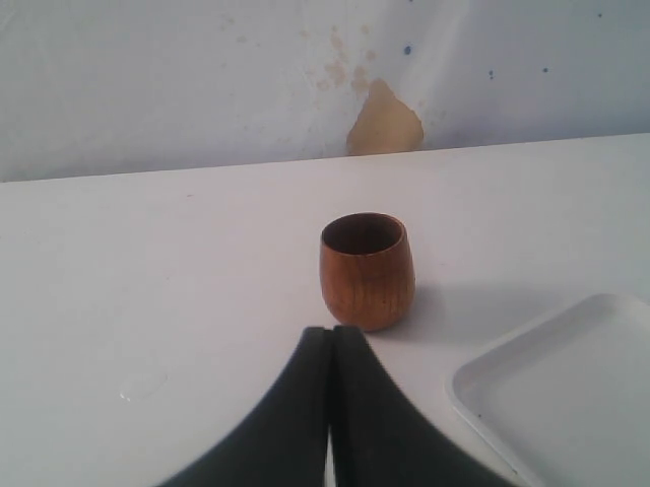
Query: is the tray at (570,387) further away than 0.2 m from cam
Write 1 for yes and 0 for no.
Result: 1
Query: At what distance from the camera does point (638,368) appear? Tell me briefly.
Result: Looking through the camera, point (638,368) is about 0.332 m away.
Query: distance camera point (576,347)
Tell me briefly.
Result: Point (576,347) appears at a camera distance of 0.355 m.
Query: Depth reading at point (67,87)? Tell me briefly.
Result: In camera coordinates, point (67,87) has a depth of 0.726 m.
Query: What's the distance to point (334,137) from the camera position? Tell me briefly.
Result: Looking through the camera, point (334,137) is about 0.728 m away.
Query: What's the range from the camera to point (587,396)? Tell me briefly.
Result: From where the picture was taken, point (587,396) is about 0.319 m away.
Query: Distance, the tray at (570,387) to point (481,83)? Tell me briefly.
Result: Straight-line distance, the tray at (570,387) to point (481,83): 0.449 m.
